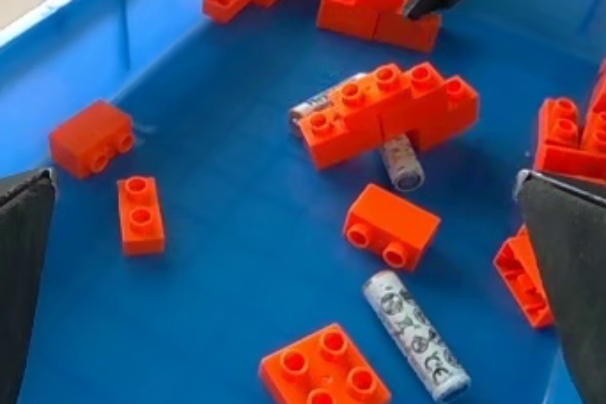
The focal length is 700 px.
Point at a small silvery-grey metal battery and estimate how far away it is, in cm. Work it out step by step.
Pixel: (415, 334)
Edges: (374, 276), (456, 395)
Apparent size = sqrt((456 - 374)**2 + (395 - 276)**2) = 145 px
Actual size ~ 4.5 cm
Distance from the camera = focal length * actual size / apparent size = 700 * 4.5 / 145 = 21.7 cm
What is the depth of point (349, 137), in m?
0.28
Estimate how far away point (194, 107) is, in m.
0.31
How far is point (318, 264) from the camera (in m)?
0.25
